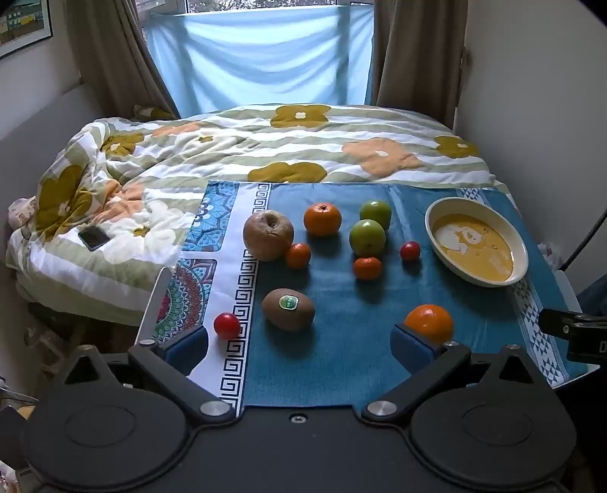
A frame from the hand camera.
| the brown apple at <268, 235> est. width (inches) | 3 |
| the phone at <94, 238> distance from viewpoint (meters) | 0.72 |
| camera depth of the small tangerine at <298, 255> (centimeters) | 38 |
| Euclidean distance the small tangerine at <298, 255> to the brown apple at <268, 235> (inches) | 2 |
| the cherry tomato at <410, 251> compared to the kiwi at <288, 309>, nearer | kiwi |
